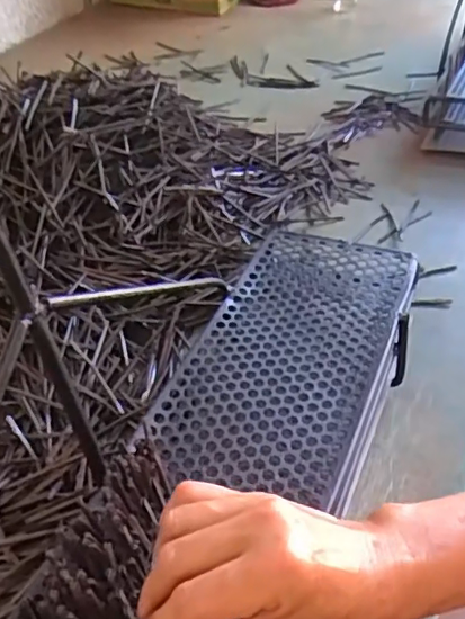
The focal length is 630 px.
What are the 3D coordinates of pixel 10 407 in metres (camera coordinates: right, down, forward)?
(-0.199, 0.088, 0.560)

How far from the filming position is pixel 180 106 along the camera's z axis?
2.862 feet

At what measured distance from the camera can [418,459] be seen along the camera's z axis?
20.04 inches

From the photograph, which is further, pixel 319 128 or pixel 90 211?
pixel 319 128

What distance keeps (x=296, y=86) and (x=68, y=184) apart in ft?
1.79

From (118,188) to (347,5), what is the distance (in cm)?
98.2

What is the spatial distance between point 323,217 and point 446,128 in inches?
9.56

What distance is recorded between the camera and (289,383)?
0.47m

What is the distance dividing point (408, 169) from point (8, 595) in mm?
724

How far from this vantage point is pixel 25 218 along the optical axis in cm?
74.0

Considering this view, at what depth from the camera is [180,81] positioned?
116.6cm

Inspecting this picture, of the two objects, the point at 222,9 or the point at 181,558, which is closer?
the point at 181,558

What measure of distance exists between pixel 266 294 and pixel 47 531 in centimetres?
25.9

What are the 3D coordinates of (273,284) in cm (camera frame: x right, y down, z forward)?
(3.6, -2.2, 56.0)

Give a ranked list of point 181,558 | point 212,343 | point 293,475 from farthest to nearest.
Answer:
point 212,343 → point 293,475 → point 181,558

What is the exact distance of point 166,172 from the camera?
0.76 m

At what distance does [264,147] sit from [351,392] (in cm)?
54.4

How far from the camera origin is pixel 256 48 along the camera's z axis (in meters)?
1.28

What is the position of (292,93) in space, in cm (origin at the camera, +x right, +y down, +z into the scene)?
(10.3, -37.2, 109.4)

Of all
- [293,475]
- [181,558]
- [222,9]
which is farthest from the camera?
[222,9]

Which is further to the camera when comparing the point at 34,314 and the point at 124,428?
the point at 124,428

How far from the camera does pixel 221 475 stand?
41.2 centimetres

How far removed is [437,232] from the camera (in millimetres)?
755
